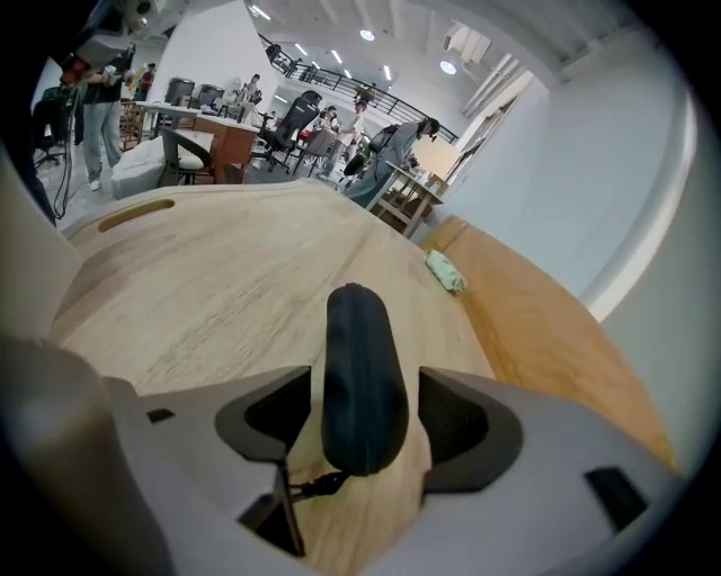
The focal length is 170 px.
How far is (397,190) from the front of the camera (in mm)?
2132

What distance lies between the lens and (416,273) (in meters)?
0.462

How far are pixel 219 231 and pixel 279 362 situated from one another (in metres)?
0.189

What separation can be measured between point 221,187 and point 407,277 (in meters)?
0.450

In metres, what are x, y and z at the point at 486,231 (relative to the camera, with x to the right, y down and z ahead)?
(0.673, -0.277, 0.766)

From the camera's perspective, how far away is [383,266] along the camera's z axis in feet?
1.232

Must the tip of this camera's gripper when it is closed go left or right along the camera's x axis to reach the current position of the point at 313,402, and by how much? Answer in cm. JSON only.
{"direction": "left", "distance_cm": 3.2}

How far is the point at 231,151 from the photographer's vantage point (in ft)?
3.351

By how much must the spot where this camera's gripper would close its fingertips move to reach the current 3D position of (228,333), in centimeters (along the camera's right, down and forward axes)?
(-10.2, -1.1, 1.0)

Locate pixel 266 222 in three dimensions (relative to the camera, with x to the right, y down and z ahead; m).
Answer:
(-0.155, -0.101, 0.253)

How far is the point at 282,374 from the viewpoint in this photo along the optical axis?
0.091m

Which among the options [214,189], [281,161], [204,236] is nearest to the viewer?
[204,236]

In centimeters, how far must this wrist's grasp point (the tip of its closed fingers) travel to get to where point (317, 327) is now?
7.7

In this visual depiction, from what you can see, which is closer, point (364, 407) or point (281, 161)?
point (364, 407)

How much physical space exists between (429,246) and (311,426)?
4.045 ft

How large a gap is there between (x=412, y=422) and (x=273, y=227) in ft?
1.081

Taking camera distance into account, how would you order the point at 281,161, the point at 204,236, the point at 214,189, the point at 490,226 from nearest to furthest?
the point at 204,236 → the point at 214,189 → the point at 490,226 → the point at 281,161

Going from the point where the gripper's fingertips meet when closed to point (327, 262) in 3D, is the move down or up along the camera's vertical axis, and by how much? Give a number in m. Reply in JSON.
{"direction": "up", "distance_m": 0.085}

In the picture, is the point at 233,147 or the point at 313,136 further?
the point at 313,136

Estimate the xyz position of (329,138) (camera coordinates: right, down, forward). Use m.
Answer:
(-0.421, -1.994, 1.918)

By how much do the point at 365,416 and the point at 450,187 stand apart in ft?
8.490

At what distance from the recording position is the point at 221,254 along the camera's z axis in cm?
16.2

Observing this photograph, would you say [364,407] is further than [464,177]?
No

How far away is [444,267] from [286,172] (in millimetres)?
2522

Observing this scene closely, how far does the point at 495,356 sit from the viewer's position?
0.346 meters

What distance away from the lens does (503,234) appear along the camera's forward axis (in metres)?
0.630

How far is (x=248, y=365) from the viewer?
111 mm
